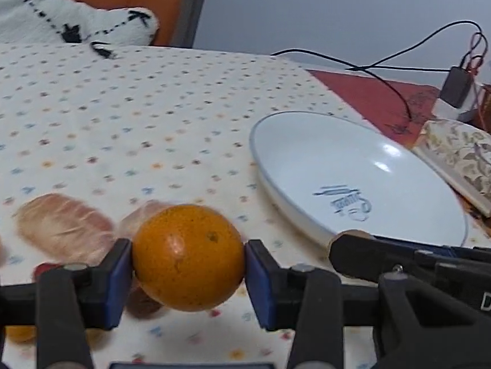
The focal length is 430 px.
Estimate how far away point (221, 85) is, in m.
0.516
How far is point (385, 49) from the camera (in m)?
1.037
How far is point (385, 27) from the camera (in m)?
1.025
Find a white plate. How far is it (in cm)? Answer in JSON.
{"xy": [333, 175], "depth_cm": 37.9}
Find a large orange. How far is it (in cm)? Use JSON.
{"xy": [188, 250], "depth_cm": 13.2}
